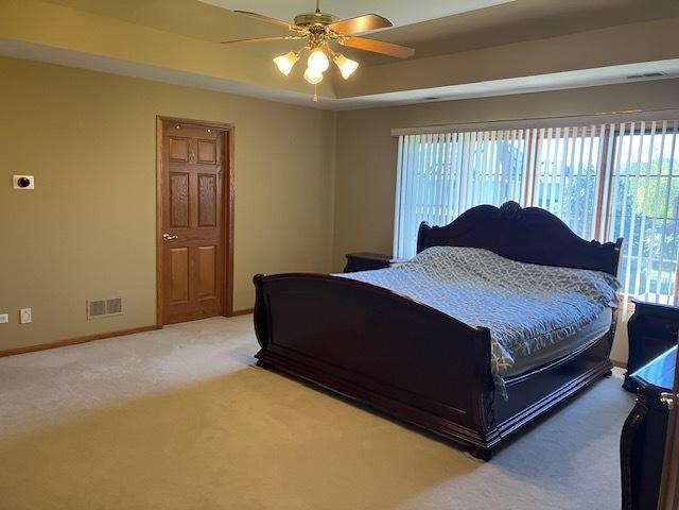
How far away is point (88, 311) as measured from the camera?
490cm

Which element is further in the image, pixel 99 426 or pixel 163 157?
pixel 163 157

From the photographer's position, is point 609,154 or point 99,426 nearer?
point 99,426

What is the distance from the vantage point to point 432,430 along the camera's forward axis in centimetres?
323

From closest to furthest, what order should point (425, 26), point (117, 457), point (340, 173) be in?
1. point (117, 457)
2. point (425, 26)
3. point (340, 173)

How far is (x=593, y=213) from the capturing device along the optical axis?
466 centimetres

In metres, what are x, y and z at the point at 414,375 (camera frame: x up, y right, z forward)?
(-0.73, 0.45, 3.32)

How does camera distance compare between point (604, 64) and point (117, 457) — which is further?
point (604, 64)

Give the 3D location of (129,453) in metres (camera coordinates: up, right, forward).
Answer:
(-1.07, -1.13, 2.97)

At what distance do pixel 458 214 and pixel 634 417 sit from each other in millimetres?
3685

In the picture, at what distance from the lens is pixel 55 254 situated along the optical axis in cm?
465

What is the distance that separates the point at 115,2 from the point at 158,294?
262cm

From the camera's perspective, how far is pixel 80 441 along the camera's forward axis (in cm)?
307

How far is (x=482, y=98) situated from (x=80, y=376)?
14.0 ft

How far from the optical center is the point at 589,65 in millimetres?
4020

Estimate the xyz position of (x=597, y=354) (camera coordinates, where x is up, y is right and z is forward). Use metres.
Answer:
(-0.77, 2.02, 4.29)

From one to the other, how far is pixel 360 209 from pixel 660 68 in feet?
11.3

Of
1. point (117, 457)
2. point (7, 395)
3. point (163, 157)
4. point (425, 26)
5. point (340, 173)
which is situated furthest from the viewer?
point (340, 173)

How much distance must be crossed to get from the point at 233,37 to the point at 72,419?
10.6ft

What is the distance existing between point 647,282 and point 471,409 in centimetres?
231

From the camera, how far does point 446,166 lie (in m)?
5.62

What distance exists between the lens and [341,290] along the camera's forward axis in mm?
3691

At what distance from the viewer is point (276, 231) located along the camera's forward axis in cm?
633
